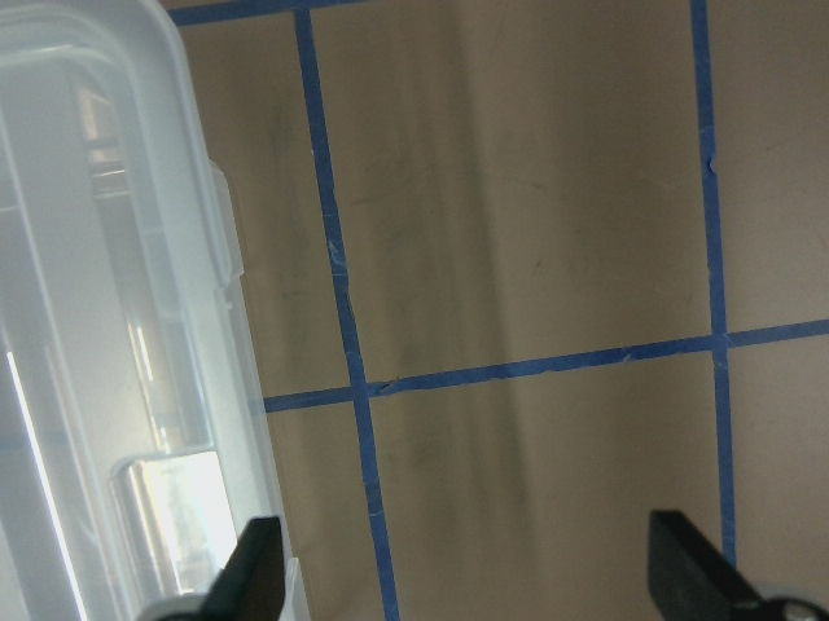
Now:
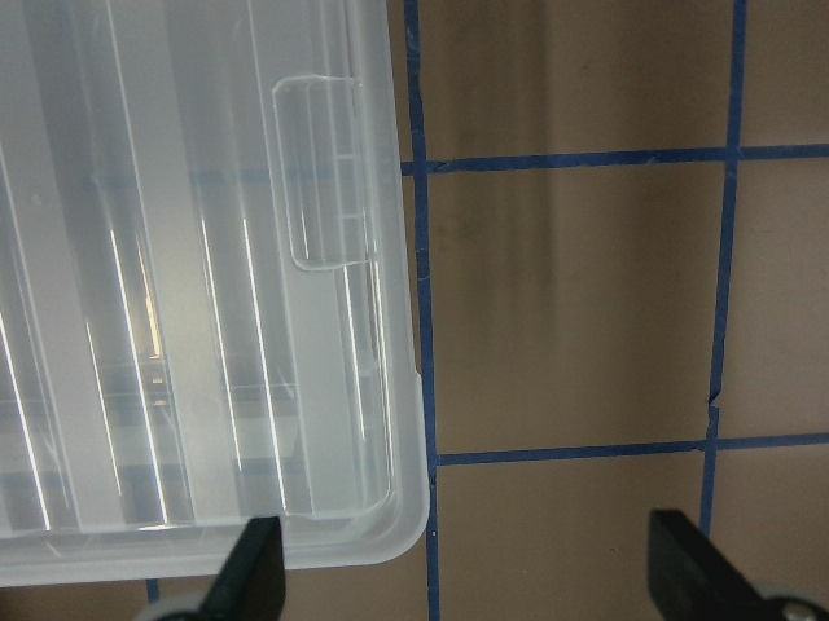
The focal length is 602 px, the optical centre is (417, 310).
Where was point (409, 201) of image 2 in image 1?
[351, 429]
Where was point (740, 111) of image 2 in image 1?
[723, 295]
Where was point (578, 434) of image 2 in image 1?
out of view
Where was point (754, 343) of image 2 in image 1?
[770, 546]
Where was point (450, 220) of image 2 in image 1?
[400, 446]
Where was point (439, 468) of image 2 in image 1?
out of view
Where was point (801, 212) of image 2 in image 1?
[806, 397]
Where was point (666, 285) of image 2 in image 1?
[660, 493]
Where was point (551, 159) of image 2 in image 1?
[511, 368]
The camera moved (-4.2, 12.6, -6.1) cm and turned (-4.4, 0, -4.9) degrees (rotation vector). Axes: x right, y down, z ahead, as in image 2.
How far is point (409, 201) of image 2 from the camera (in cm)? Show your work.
Same point in image 1: (351, 429)
Lens distortion: small
With the camera's turn undone = (351, 429) rotated by (4.4, 0, 4.9) degrees = (344, 376)
Shift in y = 376 - 201 = 175 px
Pixels from centre = 376 - 310 = 66 px
Depth = (focal length * move down - pixels from centre * move ahead) / shift = (602 * 12.6 - 66 * (-6.1)) / 175 = (7585.2 - (-402.6)) / 175 = 7987.8 / 175 = 45.6 cm
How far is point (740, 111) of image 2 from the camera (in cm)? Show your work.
Same point in image 1: (723, 295)
Lens distortion: small
With the camera's turn undone = (723, 295) rotated by (4.4, 0, 4.9) degrees = (726, 275)
Shift in y = 275 - 111 = 164 px
Pixels from centre = 275 - 310 = -35 px
Depth = (focal length * move down - pixels from centre * move ahead) / shift = (602 * 12.6 - (-35) * (-6.1)) / 164 = (7585.2 - 213.5) / 164 = 7371.7 / 164 = 44.9 cm
